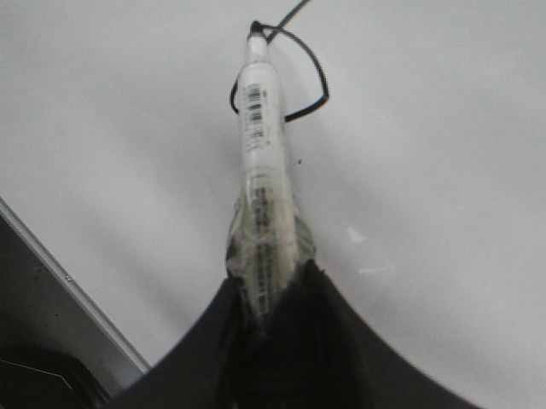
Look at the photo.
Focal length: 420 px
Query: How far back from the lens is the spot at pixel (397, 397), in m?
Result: Relative to the camera, the spot at pixel (397, 397) sits at a depth of 0.062 m.
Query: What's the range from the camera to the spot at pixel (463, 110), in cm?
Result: The depth of the spot at pixel (463, 110) is 12.9 cm.
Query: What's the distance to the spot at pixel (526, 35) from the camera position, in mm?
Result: The z-distance from the camera to the spot at pixel (526, 35) is 114 mm.
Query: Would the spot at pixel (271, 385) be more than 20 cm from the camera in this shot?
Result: no
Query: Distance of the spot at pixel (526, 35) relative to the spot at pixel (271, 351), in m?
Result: The spot at pixel (271, 351) and the spot at pixel (526, 35) are 0.105 m apart.
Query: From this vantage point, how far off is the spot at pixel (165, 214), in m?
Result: Measured from the camera, the spot at pixel (165, 214) is 0.227 m away.
